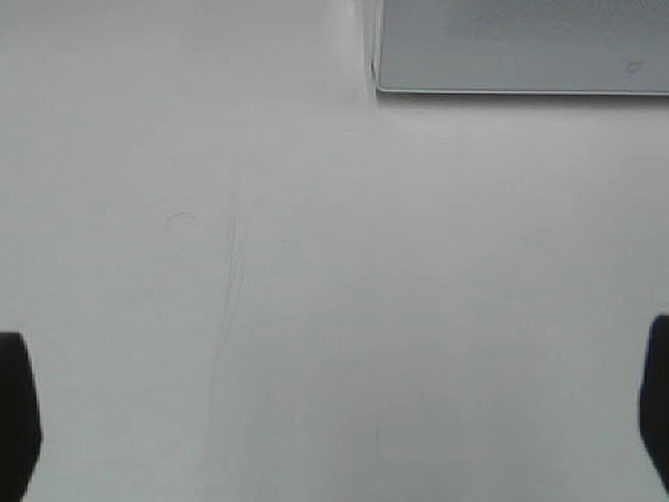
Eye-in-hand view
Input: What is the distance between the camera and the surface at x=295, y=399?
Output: Roughly 39.2 centimeters.
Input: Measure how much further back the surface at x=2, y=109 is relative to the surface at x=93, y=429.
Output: Roughly 14.1 centimeters.
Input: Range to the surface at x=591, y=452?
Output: Roughly 37.6 centimeters.
